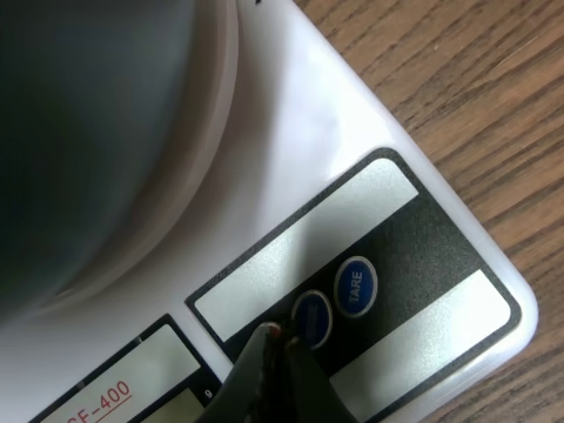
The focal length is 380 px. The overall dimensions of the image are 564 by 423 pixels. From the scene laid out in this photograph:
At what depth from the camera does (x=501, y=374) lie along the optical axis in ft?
0.35

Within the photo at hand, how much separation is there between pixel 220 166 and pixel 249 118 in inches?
0.59

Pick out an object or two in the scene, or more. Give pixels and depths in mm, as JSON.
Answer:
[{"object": "round blue button", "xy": [311, 317], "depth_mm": 100}, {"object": "TARE button", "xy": [355, 286], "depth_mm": 98}, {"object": "white scale", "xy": [423, 223], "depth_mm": 95}]

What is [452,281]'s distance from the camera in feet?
0.31

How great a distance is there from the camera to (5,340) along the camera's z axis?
0.11 meters

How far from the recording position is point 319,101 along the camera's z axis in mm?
100

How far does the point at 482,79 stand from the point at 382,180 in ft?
0.16

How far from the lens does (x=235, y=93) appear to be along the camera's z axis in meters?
0.10

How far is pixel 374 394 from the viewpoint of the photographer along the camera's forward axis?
9.9cm

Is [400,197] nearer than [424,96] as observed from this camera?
Yes

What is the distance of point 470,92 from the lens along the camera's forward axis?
11.4 cm

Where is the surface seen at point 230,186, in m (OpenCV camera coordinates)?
(-0.014, -0.007, 0.102)

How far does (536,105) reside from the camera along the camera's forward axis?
110 mm

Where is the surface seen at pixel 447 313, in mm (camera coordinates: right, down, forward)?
(42, 26, 95)

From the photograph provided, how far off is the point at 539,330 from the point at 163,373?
10.6cm

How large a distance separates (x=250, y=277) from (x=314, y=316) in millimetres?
19
